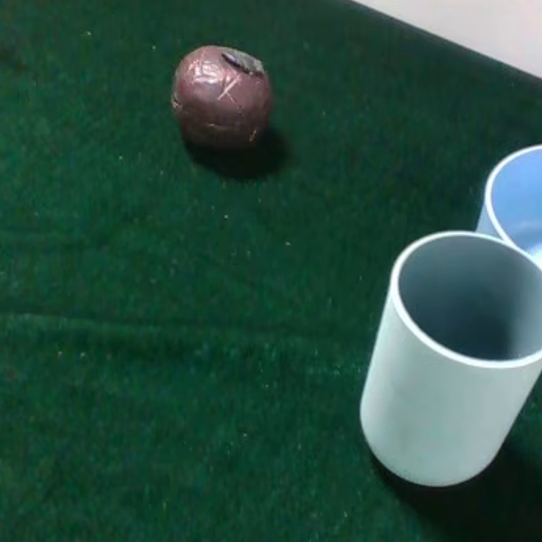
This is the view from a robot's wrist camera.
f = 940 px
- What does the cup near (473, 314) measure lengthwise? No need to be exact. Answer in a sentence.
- The longest visible dimension of the cup near (473, 314) is 113 mm.
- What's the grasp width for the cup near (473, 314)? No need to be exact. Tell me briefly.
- Width-wise, the cup near (473, 314) comes in at 66 mm.
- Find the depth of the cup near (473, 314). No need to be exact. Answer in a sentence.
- The camera sees the cup near (473, 314) at a depth of 430 mm.
